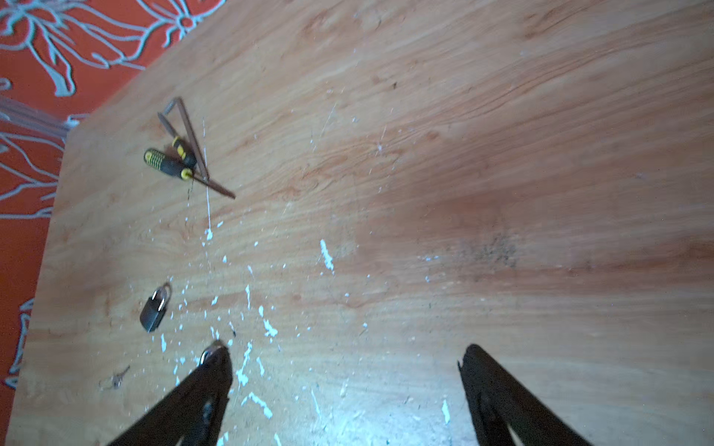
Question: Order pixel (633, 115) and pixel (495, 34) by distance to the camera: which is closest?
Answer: pixel (633, 115)

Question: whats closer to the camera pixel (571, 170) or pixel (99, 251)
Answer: pixel (571, 170)

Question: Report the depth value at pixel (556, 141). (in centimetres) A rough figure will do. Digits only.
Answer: 17

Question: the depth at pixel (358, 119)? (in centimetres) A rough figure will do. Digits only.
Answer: 25

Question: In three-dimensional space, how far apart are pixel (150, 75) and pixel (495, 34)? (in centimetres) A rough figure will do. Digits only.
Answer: 59

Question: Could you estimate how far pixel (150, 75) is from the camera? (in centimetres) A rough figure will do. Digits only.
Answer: 48

